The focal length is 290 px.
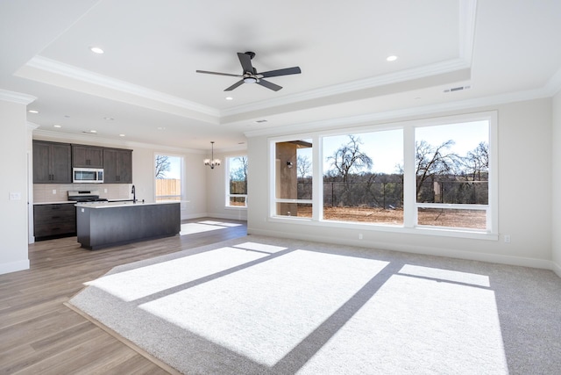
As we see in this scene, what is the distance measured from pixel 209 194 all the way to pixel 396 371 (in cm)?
980

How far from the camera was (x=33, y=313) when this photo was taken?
9.36ft

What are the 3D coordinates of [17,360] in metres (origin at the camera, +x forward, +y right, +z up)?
(2.11, -1.92, -1.27)

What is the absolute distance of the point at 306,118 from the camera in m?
5.93

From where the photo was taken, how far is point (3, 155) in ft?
13.6

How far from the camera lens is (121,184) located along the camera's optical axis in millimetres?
8648

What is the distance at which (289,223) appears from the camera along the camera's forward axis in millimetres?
6789

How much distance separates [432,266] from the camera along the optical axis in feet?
14.3

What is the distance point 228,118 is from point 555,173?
5.65 m

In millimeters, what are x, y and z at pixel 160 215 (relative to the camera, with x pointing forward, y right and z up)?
(6824, -2842, -666)

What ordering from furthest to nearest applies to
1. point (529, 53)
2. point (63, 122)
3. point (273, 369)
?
point (63, 122) > point (529, 53) > point (273, 369)

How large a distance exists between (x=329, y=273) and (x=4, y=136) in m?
5.04

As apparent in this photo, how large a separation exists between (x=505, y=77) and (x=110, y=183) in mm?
8992

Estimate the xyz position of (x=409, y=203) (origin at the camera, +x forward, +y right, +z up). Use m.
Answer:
(5.38, 2.42, -0.30)

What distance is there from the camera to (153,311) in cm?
286

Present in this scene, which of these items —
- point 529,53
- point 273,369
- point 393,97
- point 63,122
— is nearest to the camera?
point 273,369

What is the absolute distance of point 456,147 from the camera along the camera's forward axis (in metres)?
5.07

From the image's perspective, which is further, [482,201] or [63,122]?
[63,122]

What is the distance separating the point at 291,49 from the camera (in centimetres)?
349

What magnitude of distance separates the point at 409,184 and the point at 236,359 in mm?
4491

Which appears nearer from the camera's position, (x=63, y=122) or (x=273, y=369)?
(x=273, y=369)

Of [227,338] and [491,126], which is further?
[491,126]

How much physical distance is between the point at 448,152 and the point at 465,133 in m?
0.40
